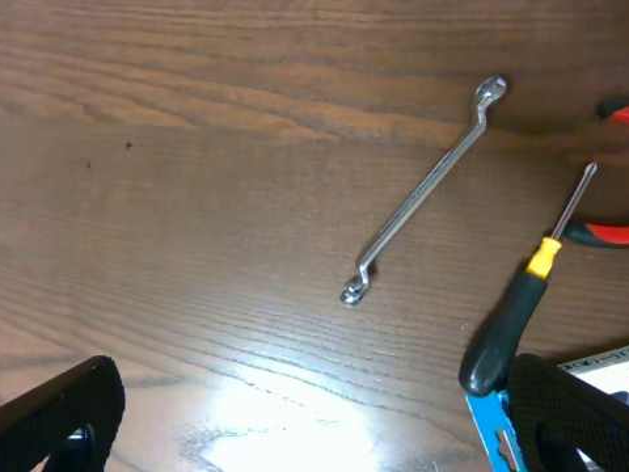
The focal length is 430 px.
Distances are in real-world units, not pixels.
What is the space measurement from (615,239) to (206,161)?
257 mm

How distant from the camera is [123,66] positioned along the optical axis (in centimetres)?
32.4

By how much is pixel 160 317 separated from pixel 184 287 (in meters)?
0.029

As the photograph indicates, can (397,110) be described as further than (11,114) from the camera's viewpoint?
No

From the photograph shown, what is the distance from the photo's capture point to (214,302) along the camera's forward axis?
29.6cm

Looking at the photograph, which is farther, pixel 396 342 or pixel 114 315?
pixel 114 315

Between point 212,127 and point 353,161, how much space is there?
10.5 centimetres

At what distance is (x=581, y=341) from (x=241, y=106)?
0.852 feet

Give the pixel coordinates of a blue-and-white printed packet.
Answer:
[625,392]

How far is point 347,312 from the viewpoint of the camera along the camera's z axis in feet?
0.900

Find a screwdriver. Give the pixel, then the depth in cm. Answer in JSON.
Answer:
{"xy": [520, 308], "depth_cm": 24.0}

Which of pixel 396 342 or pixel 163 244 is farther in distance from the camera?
pixel 163 244

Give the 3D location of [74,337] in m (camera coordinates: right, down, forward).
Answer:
(-0.184, 0.078, 0.319)

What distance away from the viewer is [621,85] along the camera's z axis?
24.6cm

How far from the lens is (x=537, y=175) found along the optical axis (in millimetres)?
254

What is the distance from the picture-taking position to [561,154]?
252 mm

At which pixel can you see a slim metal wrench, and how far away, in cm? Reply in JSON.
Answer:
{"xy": [423, 194], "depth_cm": 26.8}

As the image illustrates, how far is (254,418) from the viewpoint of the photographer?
0.284 metres

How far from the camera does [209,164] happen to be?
30.3cm

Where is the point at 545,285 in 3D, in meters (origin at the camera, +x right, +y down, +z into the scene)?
(0.129, 0.027, 0.239)
